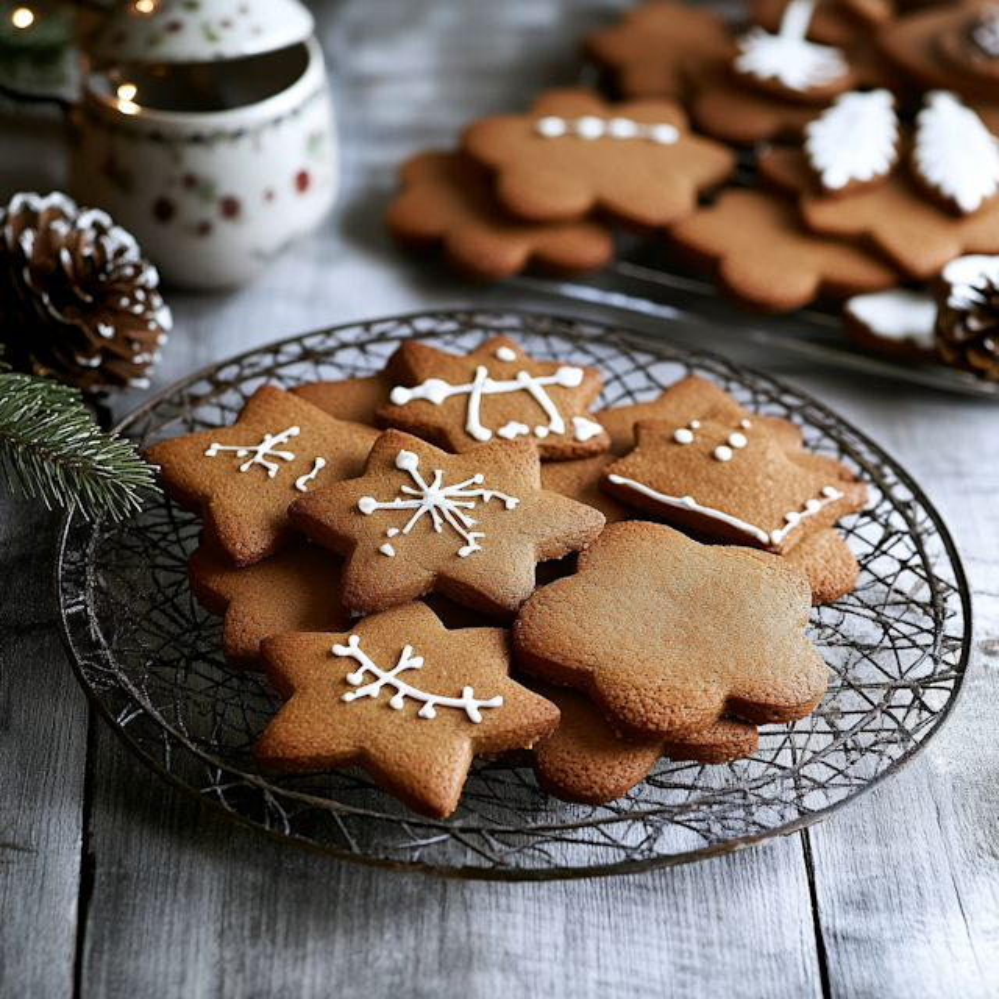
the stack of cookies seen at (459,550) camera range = 513mm
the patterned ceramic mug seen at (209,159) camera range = 635mm
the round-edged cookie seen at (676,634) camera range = 504mm
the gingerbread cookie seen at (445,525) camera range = 521mm
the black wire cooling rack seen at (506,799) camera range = 505mm
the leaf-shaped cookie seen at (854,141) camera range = 688mm
